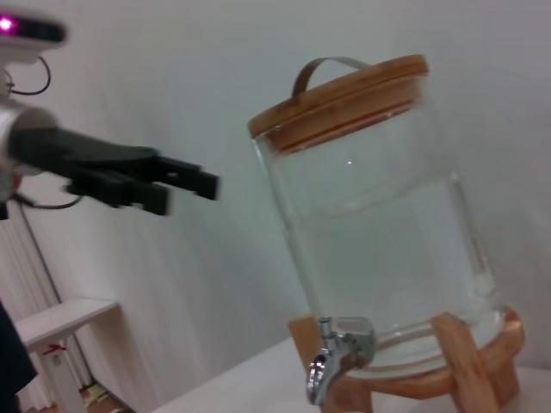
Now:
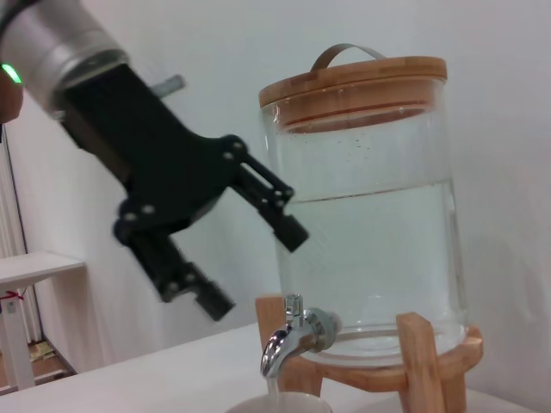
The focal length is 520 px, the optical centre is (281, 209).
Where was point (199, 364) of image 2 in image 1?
[247, 388]
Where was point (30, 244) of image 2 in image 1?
[62, 294]
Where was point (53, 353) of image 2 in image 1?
[106, 393]
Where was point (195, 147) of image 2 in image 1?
moved
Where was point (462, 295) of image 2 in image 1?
[492, 282]
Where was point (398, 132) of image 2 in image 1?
[392, 136]
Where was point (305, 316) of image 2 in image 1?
[340, 335]
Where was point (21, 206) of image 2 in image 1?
[45, 259]
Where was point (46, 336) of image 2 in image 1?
[96, 379]
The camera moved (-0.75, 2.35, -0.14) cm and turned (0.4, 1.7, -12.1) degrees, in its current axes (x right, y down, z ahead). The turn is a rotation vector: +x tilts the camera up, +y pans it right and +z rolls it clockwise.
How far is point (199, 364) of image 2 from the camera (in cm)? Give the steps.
Same point in image 1: (247, 388)
Lens distortion: small
Without the rotation = (247, 388) rotated by (-0.4, -1.7, 12.1) degrees = (194, 380)
Disparity in y = 380 - 364 = 16 px
Pixels from centre = 380 - 209 = 171 px
Depth = (focal length * move down - pixels from centre * move ahead) / disparity = (520 * 2.35 - 171 * (-0.14)) / 16 = (1222 - (-23.94)) / 16 = 1245.94 / 16 = 77.9 cm
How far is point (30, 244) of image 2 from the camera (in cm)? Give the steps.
Same point in image 1: (62, 294)
Lens distortion: small
Without the rotation = (62, 294) rotated by (-0.4, -1.7, 12.1) degrees = (30, 249)
Disparity in y = 249 - 244 = 5 px, too small to triangulate
Depth by eye ≈ 286.6 cm
